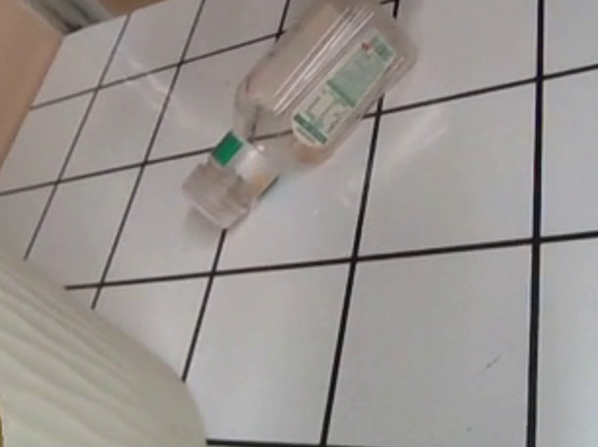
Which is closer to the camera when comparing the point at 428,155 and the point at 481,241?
the point at 481,241

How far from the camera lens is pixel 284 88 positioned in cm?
45.8

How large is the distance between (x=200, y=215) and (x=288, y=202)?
7.0 centimetres

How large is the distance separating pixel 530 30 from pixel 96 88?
0.401 m

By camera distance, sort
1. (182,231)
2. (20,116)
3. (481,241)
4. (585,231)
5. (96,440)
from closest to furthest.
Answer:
(96,440) < (585,231) < (481,241) < (182,231) < (20,116)

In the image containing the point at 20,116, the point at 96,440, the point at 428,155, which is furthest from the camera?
the point at 20,116

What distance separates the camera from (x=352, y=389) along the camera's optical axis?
1.266ft

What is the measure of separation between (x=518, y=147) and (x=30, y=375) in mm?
258

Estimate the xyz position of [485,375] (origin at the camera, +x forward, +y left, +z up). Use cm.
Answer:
(35.2, -8.3, -6.7)

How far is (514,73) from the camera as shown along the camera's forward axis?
0.428 meters

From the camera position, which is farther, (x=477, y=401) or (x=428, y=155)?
(x=428, y=155)

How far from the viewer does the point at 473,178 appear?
1.340ft

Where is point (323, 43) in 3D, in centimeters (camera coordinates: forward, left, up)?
(44.9, -1.5, 10.6)

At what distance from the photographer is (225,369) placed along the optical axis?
0.437 m

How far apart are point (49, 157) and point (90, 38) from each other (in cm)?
14.9

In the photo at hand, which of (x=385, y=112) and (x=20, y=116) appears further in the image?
(x=20, y=116)

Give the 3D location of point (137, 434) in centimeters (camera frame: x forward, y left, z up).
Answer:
(36.4, 7.3, -9.5)

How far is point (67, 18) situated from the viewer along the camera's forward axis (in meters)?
0.818

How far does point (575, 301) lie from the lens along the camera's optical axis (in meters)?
0.345

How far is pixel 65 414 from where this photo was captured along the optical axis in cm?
32.5

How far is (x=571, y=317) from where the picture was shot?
0.343 metres

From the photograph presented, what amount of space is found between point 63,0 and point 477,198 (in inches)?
22.62

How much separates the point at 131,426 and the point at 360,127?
8.61 inches
